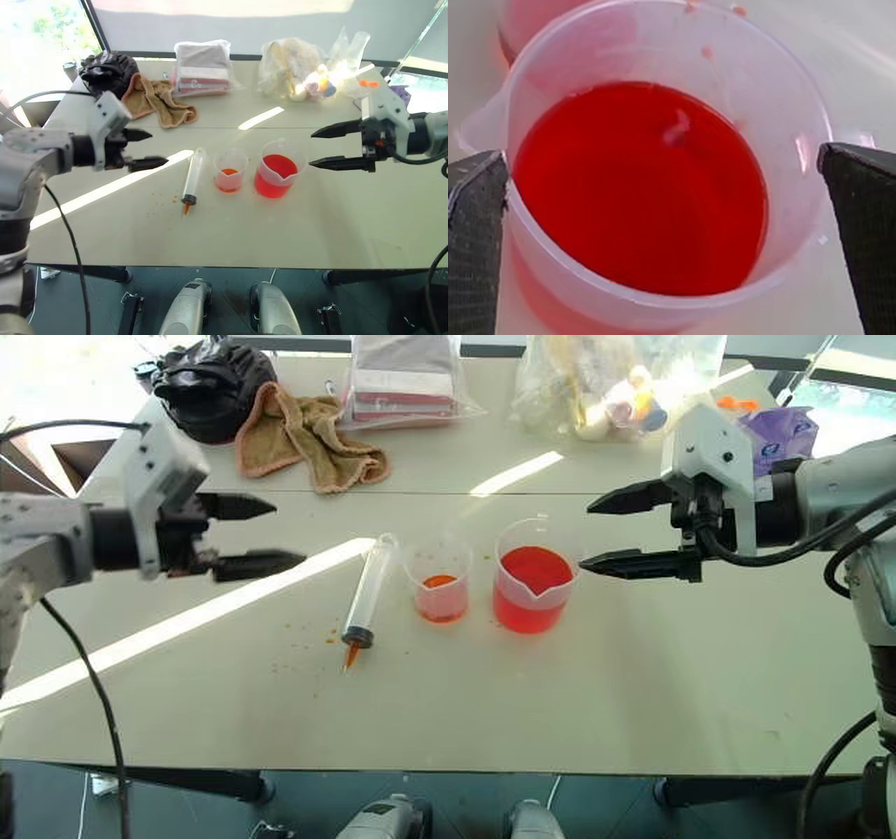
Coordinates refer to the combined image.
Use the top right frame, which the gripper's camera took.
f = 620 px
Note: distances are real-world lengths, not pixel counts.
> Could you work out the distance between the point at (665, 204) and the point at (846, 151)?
Approx. 5.0 in
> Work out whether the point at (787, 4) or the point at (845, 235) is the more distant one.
The point at (787, 4)
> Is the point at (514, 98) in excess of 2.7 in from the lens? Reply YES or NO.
YES
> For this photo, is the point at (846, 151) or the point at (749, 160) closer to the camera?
The point at (846, 151)
